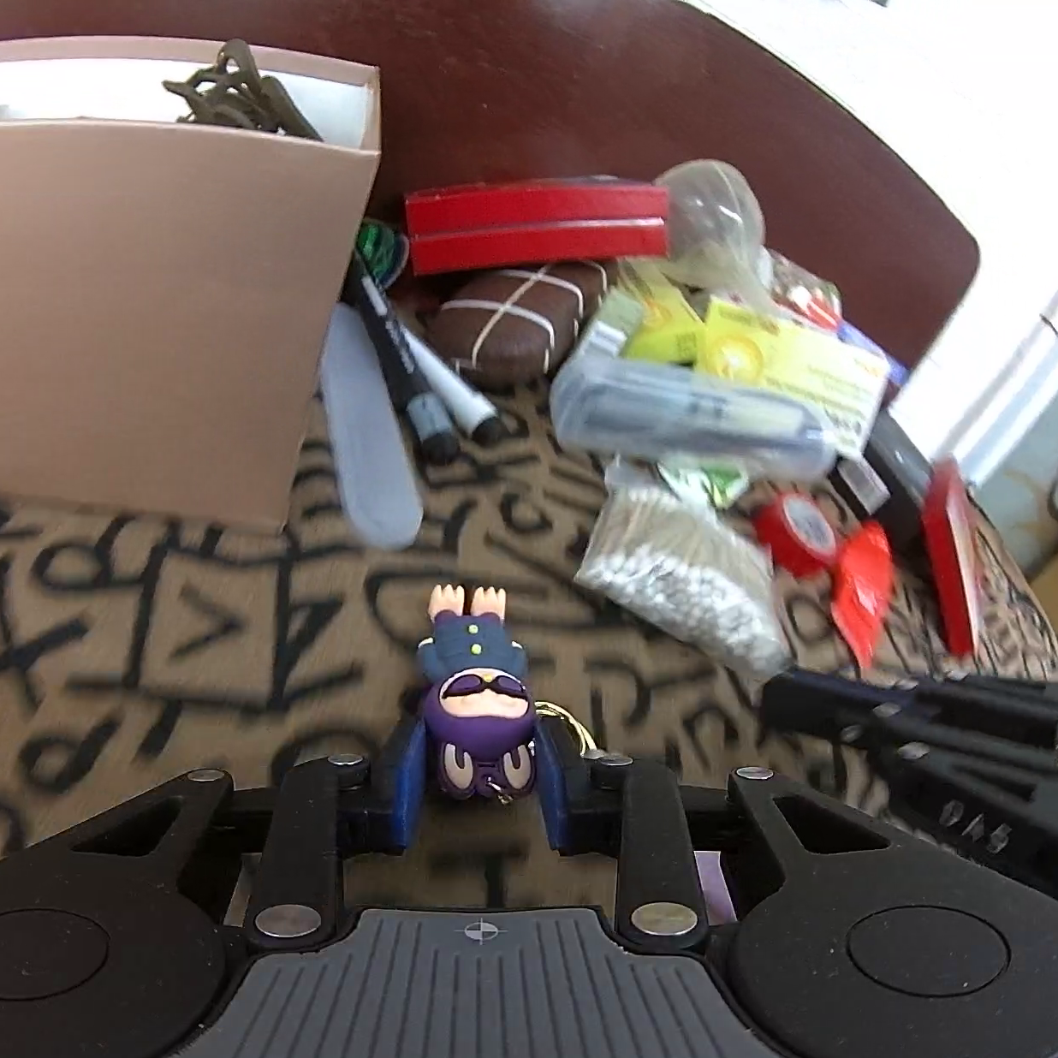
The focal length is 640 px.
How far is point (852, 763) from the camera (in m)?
0.225
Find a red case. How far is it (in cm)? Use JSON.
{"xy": [947, 515], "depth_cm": 30.7}
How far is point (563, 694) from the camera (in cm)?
20.0
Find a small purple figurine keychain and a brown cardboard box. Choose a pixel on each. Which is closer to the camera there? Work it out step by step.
Small purple figurine keychain: pixel (476, 709), depth ≈ 14.7 cm
Brown cardboard box: pixel (81, 311), depth ≈ 12.2 cm
Depths: 12.2 < 14.7
Answer: brown cardboard box
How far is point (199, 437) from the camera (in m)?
0.161
